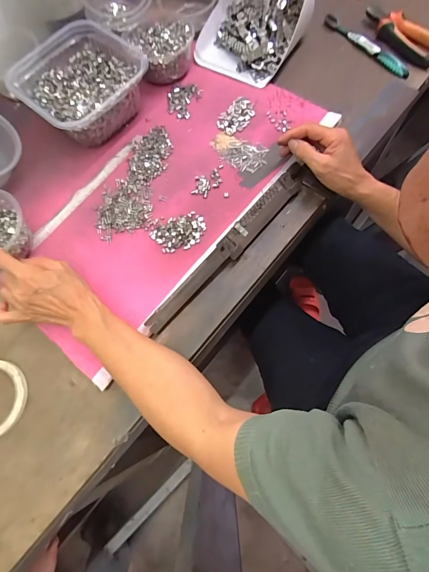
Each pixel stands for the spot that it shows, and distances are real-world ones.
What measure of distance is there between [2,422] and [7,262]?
20.1 centimetres

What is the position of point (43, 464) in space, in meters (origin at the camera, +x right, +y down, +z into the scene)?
(-0.203, 0.212, 0.395)

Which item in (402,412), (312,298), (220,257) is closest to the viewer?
(402,412)

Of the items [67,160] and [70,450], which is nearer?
[70,450]

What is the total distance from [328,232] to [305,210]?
0.15 m

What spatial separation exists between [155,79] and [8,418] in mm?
548

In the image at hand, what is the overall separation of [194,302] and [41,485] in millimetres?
283

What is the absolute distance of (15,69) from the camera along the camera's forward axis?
0.51m

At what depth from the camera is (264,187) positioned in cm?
48.7

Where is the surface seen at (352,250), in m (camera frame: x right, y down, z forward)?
(0.250, -0.065, 0.602)

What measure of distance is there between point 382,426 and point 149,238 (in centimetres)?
36.5

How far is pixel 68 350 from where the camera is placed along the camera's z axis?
429 mm

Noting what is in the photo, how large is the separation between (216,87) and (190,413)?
512mm

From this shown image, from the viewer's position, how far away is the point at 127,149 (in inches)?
20.77

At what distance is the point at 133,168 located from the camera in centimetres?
50.9

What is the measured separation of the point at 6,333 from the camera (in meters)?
0.45

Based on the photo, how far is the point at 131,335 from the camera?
1.299ft

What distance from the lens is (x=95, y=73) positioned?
0.55 m

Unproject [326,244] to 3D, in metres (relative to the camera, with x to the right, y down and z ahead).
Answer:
(0.205, -0.076, 0.611)

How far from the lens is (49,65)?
53.4cm

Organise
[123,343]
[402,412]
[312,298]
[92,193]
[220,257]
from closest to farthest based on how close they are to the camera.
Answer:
1. [402,412]
2. [123,343]
3. [220,257]
4. [92,193]
5. [312,298]

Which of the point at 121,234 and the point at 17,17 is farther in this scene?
the point at 17,17

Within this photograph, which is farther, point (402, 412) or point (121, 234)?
point (121, 234)
